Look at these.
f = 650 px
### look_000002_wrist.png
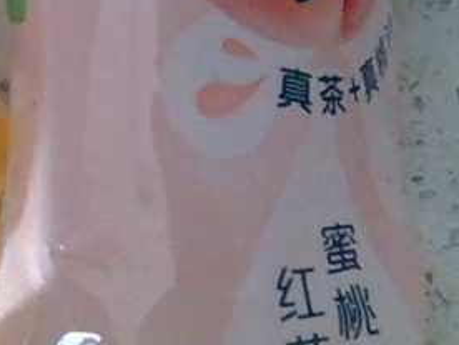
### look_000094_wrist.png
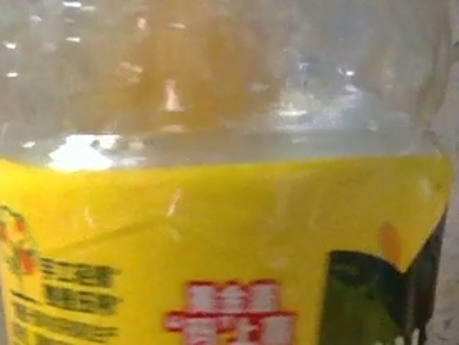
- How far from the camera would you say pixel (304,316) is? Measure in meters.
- Roughly 0.067m from the viewpoint.
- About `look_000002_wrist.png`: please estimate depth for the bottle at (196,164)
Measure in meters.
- Roughly 0.074m from the viewpoint.
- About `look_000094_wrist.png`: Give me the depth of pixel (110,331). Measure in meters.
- Depth: 0.066m.
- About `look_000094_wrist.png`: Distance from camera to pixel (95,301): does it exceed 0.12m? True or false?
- False.
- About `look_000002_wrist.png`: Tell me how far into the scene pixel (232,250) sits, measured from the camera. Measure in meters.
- Pixel (232,250) sits about 0.074m away.
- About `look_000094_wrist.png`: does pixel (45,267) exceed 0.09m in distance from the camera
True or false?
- False.
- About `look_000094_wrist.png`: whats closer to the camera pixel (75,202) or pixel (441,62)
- Pixel (75,202), I think.
